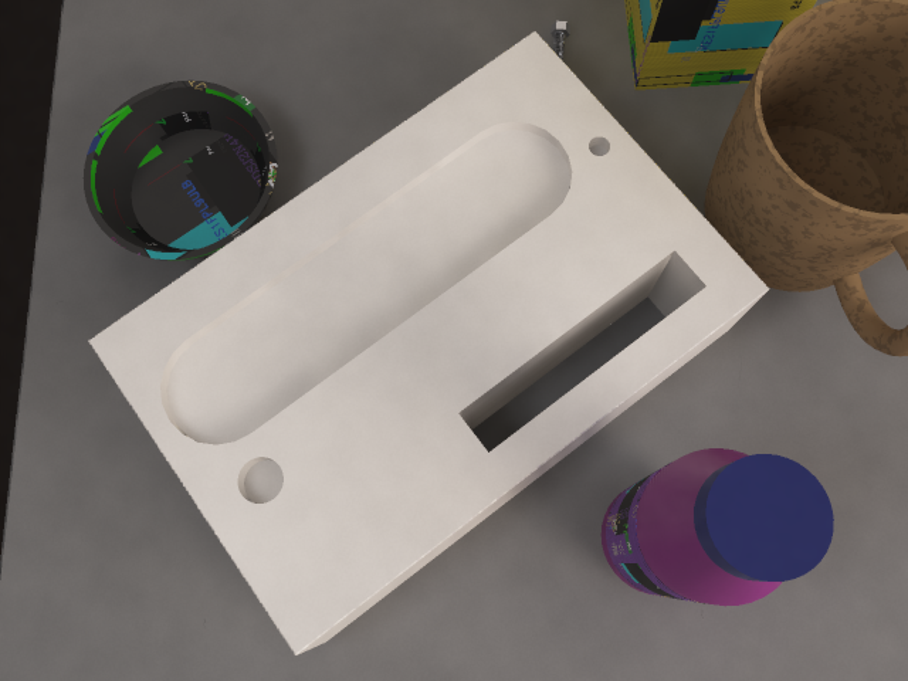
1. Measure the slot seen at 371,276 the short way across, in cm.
4.3
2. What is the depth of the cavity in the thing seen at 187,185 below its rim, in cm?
2.0
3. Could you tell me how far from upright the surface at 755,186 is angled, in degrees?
1
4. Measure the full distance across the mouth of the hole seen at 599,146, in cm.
0.8
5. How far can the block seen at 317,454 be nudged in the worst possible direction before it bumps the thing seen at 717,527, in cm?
2.5
